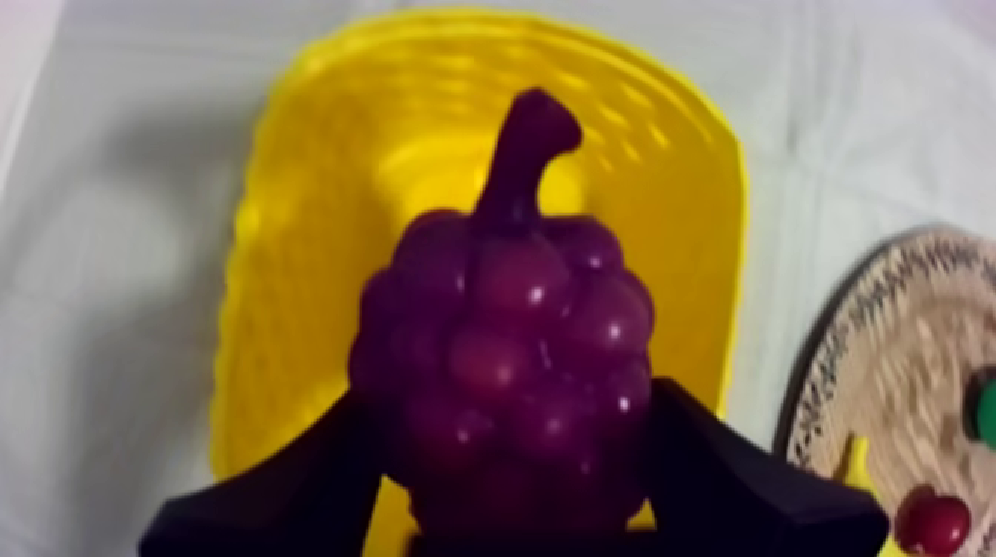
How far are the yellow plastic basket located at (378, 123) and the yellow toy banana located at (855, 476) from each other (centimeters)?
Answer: 36.4
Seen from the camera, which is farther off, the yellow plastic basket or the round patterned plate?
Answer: round patterned plate
